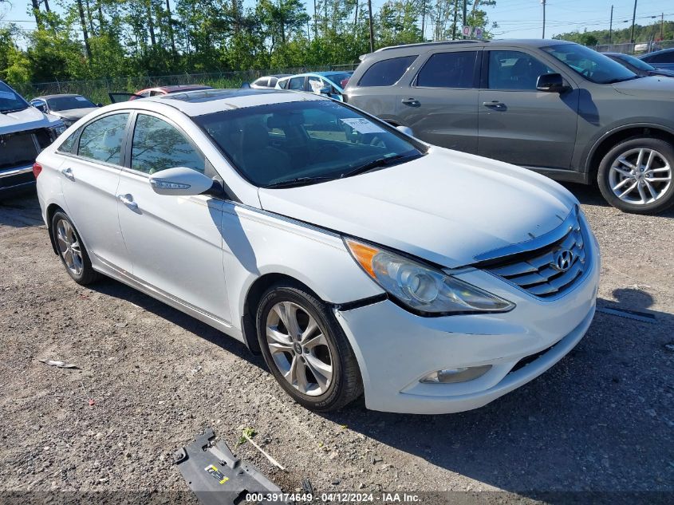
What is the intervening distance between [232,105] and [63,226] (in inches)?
83.9

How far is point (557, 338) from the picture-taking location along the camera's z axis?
263 centimetres

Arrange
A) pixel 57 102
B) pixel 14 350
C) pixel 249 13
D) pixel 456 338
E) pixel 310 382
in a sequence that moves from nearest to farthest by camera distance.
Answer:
pixel 456 338
pixel 310 382
pixel 14 350
pixel 57 102
pixel 249 13

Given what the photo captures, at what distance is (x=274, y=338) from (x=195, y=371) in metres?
0.81

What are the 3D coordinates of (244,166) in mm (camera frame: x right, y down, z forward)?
(-541, -504, 3277)

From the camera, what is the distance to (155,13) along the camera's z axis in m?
39.9

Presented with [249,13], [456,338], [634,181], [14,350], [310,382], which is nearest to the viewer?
[456,338]

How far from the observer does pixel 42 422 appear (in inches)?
124

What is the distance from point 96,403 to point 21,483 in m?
0.64

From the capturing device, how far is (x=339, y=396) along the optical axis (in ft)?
9.03

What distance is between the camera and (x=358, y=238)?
8.57ft

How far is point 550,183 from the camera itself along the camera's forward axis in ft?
11.5

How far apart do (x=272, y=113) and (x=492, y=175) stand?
59.5 inches

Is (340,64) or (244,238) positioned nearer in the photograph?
(244,238)

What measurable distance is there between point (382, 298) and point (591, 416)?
128cm

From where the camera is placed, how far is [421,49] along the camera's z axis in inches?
290

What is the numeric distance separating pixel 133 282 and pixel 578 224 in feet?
9.91

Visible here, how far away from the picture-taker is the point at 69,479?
269 centimetres

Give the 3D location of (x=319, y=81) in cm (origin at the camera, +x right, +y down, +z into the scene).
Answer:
(-49, -480, 1576)

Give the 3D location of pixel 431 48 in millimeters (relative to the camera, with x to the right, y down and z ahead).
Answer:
(1218, -2642, 7254)

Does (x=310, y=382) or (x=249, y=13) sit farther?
(x=249, y=13)

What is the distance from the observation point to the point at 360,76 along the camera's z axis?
7.86 meters

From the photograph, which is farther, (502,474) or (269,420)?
(269,420)
